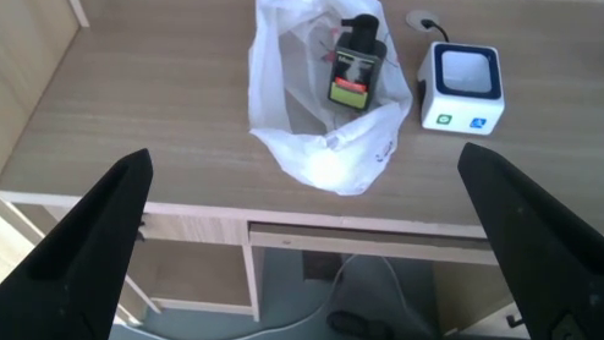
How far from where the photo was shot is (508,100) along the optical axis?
62.2 cm

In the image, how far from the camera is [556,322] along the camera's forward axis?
91 mm

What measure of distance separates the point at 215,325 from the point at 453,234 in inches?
30.36

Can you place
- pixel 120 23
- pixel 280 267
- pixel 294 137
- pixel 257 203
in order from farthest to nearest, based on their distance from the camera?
pixel 280 267, pixel 120 23, pixel 257 203, pixel 294 137

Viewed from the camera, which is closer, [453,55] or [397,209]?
[397,209]

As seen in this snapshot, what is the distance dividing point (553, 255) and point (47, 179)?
53.8 centimetres

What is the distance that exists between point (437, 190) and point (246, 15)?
1.406 feet

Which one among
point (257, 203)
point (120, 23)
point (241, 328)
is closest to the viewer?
point (257, 203)

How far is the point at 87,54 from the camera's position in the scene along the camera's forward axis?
61.2cm

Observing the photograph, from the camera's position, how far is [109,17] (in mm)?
668

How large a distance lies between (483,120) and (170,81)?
0.437 meters

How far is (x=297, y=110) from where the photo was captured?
556mm

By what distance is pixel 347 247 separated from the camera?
59.6 centimetres

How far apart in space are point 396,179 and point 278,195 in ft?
0.501

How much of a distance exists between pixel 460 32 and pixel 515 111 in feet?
0.579

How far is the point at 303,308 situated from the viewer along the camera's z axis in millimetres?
1106

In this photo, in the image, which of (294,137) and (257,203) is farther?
(257,203)

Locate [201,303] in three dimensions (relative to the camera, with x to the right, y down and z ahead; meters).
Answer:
(-0.254, 0.338, 0.998)

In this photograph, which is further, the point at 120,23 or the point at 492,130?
the point at 120,23

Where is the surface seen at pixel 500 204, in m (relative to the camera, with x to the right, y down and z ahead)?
(0.052, 0.009, 0.111)

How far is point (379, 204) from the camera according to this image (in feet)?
1.645

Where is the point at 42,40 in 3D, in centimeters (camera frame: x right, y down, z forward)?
(-37.2, -18.5, 55.2)

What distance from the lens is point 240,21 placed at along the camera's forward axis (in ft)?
2.245
